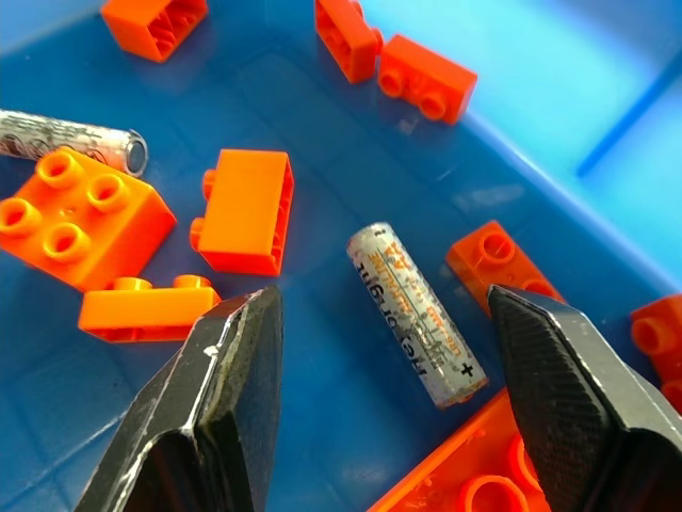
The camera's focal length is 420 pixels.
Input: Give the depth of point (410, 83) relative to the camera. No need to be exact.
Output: 14 cm
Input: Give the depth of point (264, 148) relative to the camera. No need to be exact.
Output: 14 cm
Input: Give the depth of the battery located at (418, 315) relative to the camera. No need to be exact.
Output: 11 cm
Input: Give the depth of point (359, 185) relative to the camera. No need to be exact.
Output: 14 cm
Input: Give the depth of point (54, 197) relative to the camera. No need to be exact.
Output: 11 cm
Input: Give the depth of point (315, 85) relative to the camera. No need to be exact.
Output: 15 cm
